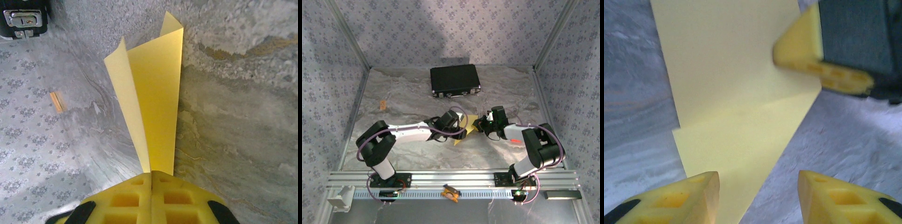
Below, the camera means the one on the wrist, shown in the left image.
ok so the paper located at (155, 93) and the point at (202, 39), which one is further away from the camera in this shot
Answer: The paper located at (155, 93), I'd say.
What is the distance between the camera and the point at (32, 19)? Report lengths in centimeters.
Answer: Around 23 centimeters.
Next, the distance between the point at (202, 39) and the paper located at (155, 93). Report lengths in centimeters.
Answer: Somewhere around 4 centimeters.
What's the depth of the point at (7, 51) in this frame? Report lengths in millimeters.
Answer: I'd estimate 676 millimeters.
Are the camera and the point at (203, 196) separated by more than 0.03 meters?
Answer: Yep
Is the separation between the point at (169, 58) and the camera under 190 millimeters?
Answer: Yep
